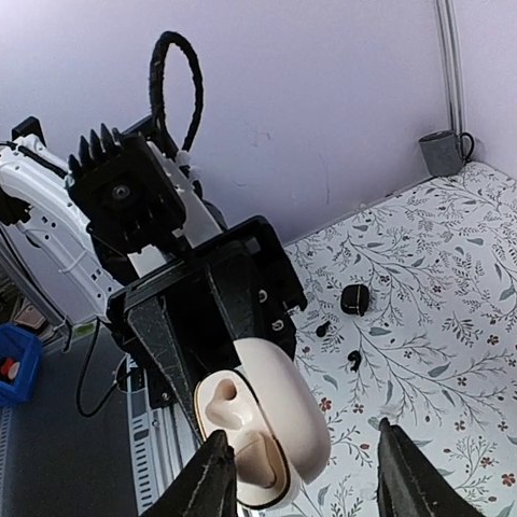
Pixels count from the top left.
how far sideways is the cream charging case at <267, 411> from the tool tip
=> Probably 1.1 centimetres left.
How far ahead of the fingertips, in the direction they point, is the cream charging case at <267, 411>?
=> Approximately 0.9 centimetres.
